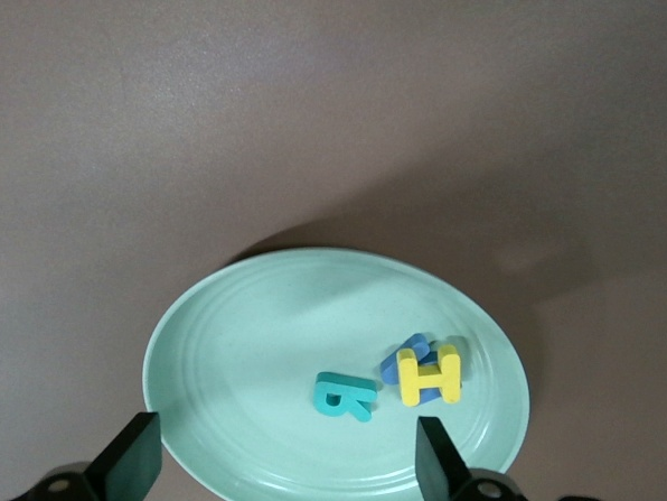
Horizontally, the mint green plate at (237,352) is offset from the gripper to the left.
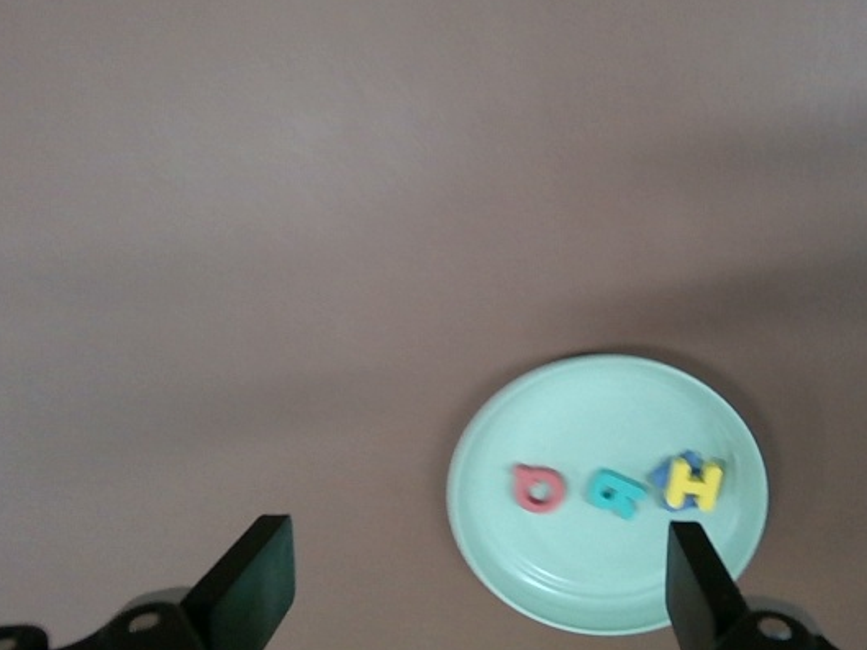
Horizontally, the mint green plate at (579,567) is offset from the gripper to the right.
